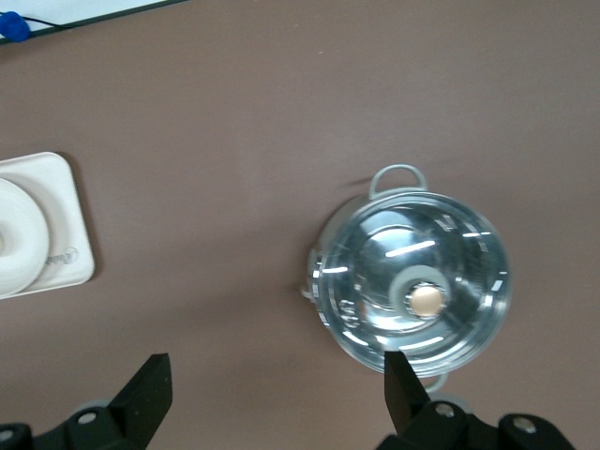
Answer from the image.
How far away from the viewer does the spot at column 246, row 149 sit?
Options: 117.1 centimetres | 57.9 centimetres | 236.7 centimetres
57.9 centimetres
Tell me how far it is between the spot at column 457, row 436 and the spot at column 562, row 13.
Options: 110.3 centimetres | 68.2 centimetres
68.2 centimetres
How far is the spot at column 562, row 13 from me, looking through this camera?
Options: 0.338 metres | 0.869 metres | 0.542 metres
0.542 metres
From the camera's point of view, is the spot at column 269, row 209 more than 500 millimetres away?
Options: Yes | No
Yes
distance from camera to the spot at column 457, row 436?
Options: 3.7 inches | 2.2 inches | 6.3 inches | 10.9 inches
3.7 inches
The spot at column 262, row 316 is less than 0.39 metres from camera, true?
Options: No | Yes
No
